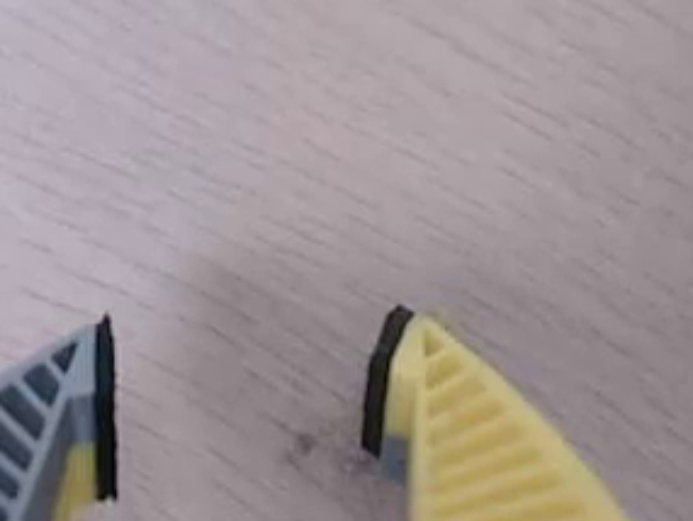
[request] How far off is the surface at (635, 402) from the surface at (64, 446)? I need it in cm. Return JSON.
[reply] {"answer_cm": 7.6}
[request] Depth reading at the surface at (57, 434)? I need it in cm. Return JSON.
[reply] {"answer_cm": 10.3}
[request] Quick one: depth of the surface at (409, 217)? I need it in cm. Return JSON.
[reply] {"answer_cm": 13.9}
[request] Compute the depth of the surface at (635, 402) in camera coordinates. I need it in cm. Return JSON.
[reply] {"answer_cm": 14.9}
